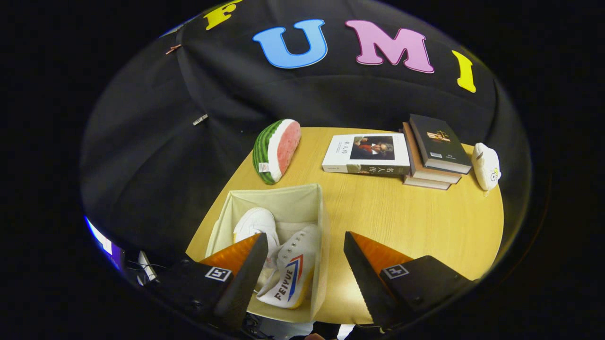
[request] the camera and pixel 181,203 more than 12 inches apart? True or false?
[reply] true
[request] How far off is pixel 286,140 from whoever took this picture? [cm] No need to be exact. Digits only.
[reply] 53
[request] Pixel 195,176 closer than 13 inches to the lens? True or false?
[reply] false
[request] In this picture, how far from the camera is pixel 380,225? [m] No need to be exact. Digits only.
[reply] 0.35
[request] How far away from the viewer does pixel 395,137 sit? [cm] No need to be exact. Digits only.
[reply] 46
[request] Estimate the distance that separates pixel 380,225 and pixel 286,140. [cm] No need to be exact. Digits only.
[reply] 42
